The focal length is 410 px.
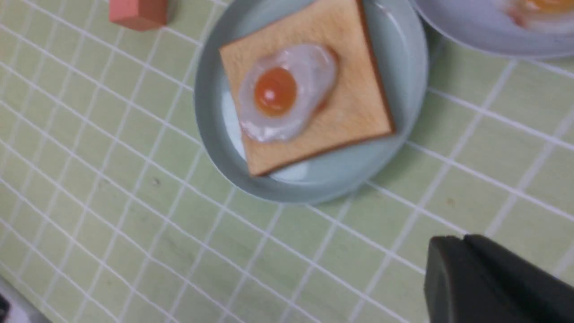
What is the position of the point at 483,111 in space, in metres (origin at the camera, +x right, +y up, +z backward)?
(0.127, 0.039, -0.276)

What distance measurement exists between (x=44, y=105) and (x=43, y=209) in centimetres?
11.5

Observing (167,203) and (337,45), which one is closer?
(337,45)

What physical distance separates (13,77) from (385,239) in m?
0.459

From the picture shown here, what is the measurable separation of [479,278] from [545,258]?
21.8 cm

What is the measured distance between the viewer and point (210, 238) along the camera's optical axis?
1.197 ft

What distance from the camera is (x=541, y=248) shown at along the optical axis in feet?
0.875

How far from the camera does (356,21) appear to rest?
0.282 m

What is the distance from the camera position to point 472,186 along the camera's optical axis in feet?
0.921

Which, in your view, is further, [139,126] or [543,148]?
[139,126]

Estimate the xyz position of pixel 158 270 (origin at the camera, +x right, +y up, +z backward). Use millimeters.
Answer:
(-131, -97, -389)

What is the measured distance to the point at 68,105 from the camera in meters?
0.436

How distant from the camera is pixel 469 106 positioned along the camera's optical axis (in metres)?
0.279

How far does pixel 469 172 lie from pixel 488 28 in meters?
0.095

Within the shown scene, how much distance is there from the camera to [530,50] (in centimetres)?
24.6

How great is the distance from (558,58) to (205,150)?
0.262m

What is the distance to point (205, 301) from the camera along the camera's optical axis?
0.368 meters

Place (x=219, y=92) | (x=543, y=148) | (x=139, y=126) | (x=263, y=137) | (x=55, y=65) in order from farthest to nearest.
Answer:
1. (x=55, y=65)
2. (x=139, y=126)
3. (x=219, y=92)
4. (x=263, y=137)
5. (x=543, y=148)

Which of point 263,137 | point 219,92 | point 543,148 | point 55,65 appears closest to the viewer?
point 543,148

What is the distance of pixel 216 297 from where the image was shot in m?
0.363

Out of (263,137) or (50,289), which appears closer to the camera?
(263,137)

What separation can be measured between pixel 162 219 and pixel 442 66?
0.277 metres

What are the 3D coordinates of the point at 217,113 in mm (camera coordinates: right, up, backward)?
(-68, 48, -351)
